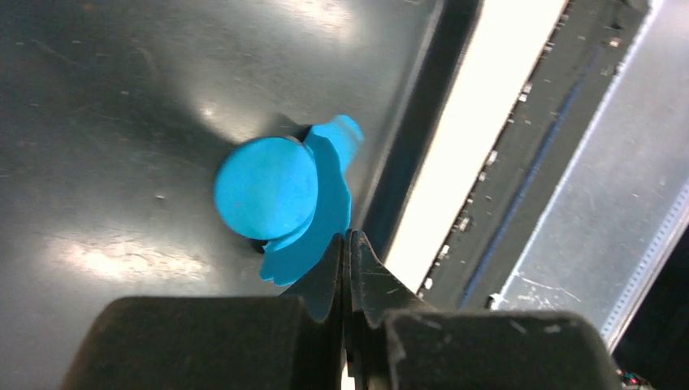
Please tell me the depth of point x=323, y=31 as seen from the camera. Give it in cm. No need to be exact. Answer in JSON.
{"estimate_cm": 20}
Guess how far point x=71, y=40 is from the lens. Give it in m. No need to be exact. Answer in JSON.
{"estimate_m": 0.15}
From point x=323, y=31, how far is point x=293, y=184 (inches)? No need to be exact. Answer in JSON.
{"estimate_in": 4}
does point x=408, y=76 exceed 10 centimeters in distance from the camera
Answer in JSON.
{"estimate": true}
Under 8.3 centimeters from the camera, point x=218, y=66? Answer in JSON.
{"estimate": false}
